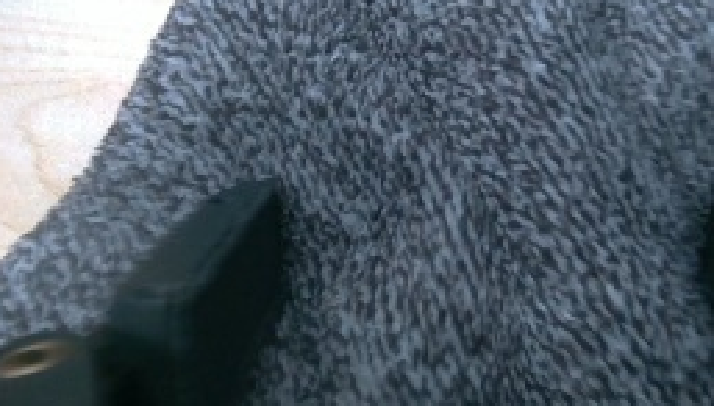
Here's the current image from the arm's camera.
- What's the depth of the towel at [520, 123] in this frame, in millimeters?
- Close to 82mm.
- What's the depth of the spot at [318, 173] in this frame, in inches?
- The spot at [318, 173] sits about 3.4in away.
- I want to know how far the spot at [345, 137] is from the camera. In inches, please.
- That's 3.4in.
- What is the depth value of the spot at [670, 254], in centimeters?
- Around 7.7cm.
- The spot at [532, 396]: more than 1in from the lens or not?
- yes
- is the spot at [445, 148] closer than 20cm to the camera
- yes
